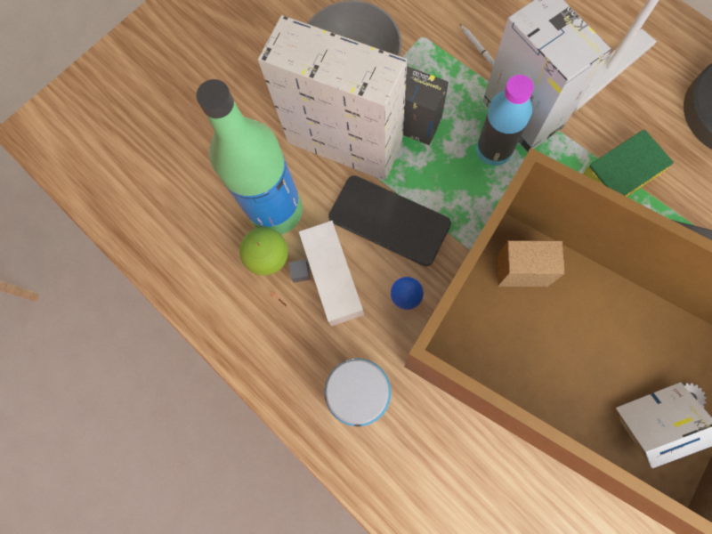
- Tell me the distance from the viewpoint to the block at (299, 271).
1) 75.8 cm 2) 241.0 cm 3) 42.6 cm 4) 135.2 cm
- 1
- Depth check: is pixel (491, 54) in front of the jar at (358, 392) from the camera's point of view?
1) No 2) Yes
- 1
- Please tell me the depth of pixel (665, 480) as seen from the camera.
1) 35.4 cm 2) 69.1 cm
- 2
